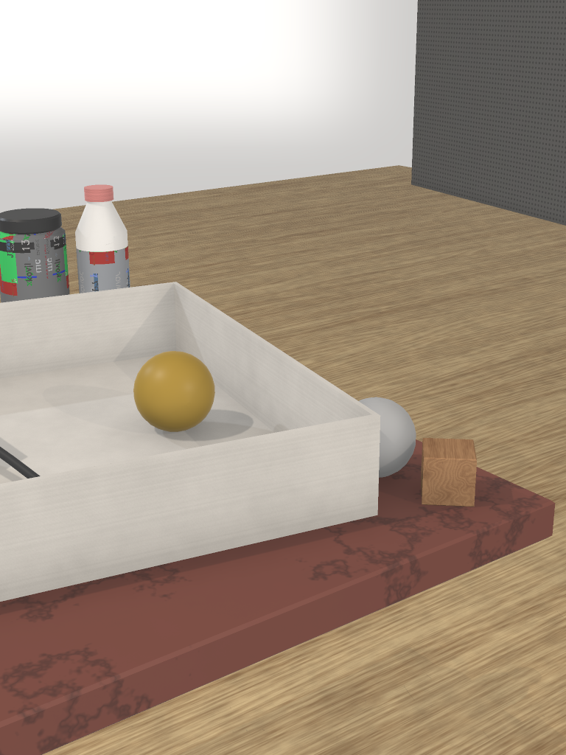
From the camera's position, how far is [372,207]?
18.730ft

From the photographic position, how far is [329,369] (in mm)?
3281

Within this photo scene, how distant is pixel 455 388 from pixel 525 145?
2.684 meters

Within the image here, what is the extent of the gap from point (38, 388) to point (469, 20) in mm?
5159

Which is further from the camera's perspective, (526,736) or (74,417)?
(526,736)

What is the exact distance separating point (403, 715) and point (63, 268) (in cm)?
96.3

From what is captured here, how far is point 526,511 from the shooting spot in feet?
2.523

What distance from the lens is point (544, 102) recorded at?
206.78 inches

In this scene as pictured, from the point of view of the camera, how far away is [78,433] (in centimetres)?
89.9

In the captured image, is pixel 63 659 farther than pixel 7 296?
No

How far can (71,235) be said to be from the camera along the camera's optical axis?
5090mm

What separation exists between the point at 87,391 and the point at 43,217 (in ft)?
0.749

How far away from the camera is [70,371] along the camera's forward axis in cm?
104.5

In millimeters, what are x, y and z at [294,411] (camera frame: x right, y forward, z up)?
(9, 856, -26)

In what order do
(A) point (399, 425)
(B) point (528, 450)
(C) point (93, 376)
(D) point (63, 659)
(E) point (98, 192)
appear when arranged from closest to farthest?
(D) point (63, 659), (A) point (399, 425), (C) point (93, 376), (E) point (98, 192), (B) point (528, 450)

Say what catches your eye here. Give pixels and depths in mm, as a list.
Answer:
- jar (32, 255): 1118 mm
- block (448, 472): 767 mm

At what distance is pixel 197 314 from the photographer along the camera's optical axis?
1.026 metres

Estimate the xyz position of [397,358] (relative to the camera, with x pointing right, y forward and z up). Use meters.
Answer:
(0.355, 3.376, 0.058)
